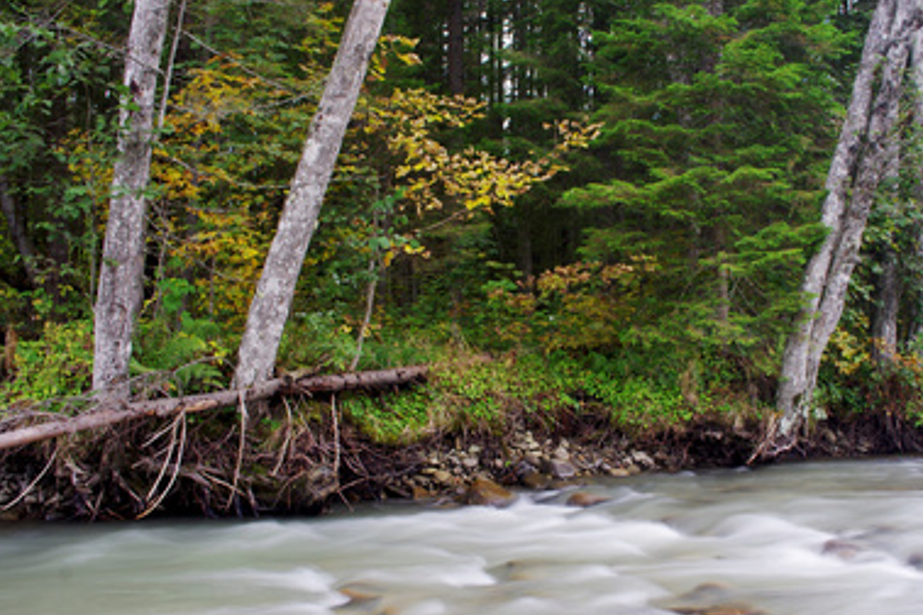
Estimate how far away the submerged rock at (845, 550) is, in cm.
671.5
